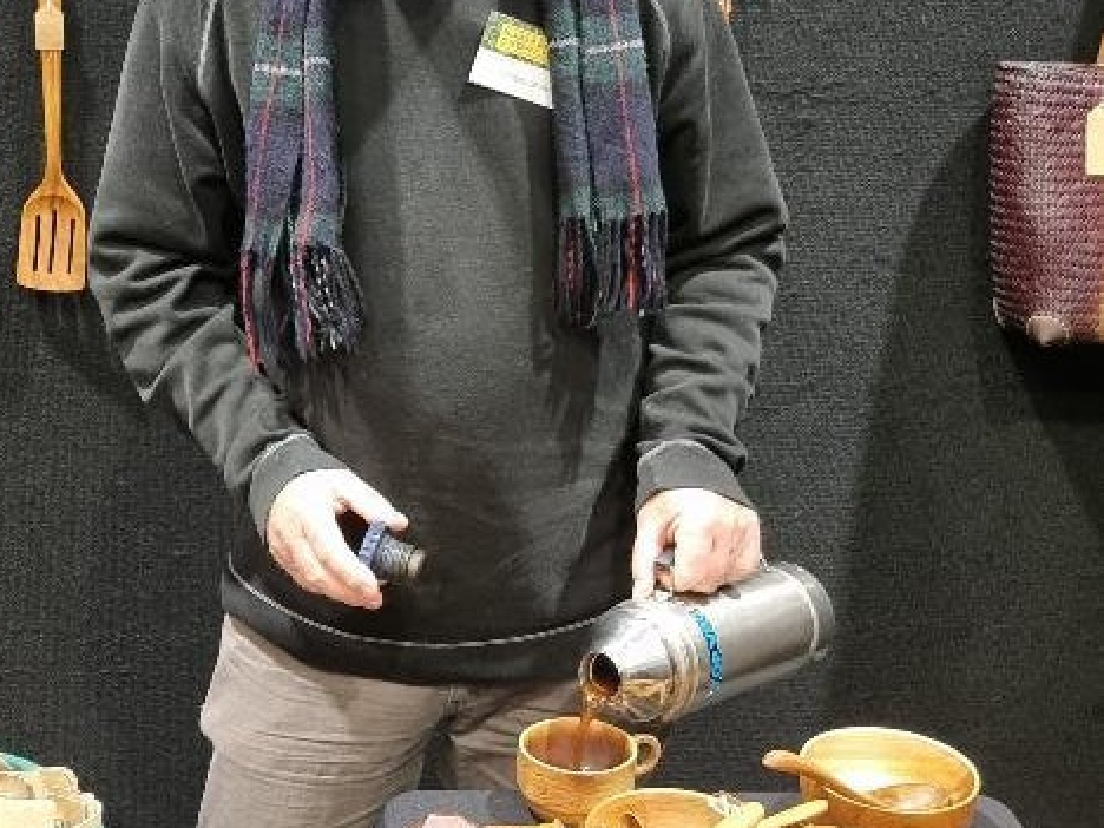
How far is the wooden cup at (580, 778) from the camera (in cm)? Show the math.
Endpoints: (514, 764), (658, 764)
Actual size ~ 11.3 cm
Size in pixels = 658 - 514 = 144 px
Focal length ~ 1720 px
Depth = focal length * actual size / size in pixels = 1720 * 11.3 / 144 = 135.0 cm
